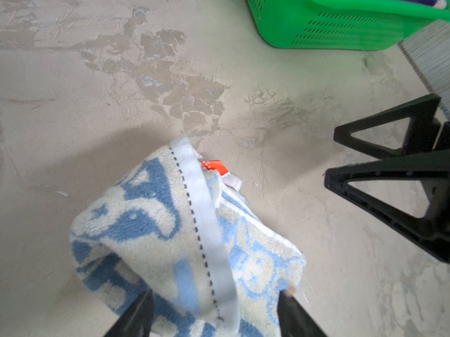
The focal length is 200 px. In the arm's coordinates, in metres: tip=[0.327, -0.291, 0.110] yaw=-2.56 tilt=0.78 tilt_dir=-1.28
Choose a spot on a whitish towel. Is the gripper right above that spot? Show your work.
Whitish towel: pixel (159, 230)
Where the gripper would land: (205, 274)
Error right in the picture ≈ -0.026 m
Error up in the picture ≈ 0.023 m
Picture right, in the arm's axes = (cos(yaw), sin(yaw)) = (cos(-2.56), sin(-2.56)) = (-0.836, -0.549)
Picture up, in the arm's axes = (-sin(yaw), cos(yaw)) = (0.549, -0.836)
Move = error right × picture right + error up × picture up = -0.026 × (-0.836, -0.549) + 0.023 × (0.549, -0.836) = (0.034, -0.005) m
New position = tip + move = (0.327, -0.291) + (0.034, -0.005) = (0.361, -0.296) m
Length of the move = √(0.034² + (-0.005)²) = 0.034 m
Lined up (within 0.02 m)? 0.034 ≥ 0.02, so no
